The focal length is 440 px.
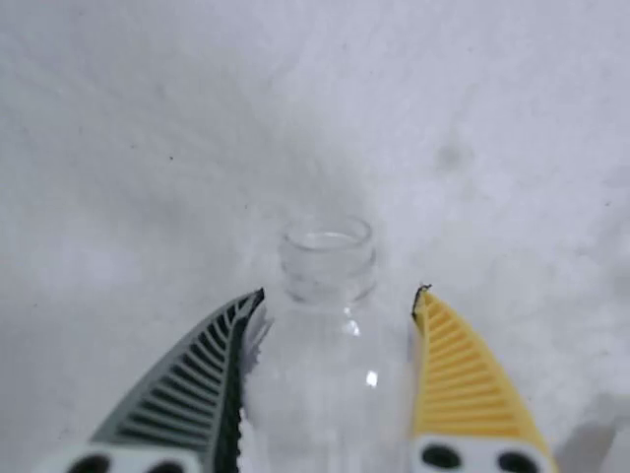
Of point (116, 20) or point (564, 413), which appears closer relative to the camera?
point (116, 20)

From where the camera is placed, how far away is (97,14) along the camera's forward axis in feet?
0.443

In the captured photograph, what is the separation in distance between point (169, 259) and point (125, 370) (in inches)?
1.60

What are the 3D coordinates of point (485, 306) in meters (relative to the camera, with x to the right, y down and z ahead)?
(0.059, 0.024, 0.156)

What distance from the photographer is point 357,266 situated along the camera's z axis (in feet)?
0.492

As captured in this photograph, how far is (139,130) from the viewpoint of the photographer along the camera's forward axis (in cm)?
14.0

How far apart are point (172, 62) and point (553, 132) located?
0.126m

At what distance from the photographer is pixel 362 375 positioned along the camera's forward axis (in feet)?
0.477

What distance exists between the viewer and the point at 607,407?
16.4cm

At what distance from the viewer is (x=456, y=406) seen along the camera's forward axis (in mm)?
86

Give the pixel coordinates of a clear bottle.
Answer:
(328, 258)

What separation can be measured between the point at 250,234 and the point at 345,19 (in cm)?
7.4

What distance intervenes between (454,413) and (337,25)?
0.382ft

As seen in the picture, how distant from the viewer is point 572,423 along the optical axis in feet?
0.538

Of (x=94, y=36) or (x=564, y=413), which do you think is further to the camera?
(x=564, y=413)

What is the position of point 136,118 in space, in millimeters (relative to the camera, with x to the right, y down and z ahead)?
(-56, -37, 140)

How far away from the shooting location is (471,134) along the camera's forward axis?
14.8 cm
